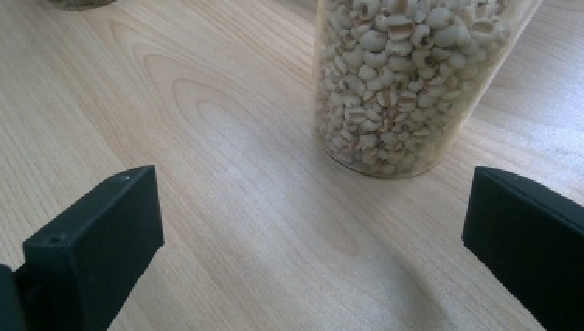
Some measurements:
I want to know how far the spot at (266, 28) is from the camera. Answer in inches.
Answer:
Looks like 7.0 in.
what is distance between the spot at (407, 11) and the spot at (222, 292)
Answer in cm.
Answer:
Around 9.0 cm.
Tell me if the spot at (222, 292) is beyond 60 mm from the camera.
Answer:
Yes
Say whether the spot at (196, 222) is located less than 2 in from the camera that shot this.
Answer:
No
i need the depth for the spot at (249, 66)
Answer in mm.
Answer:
Around 161 mm.
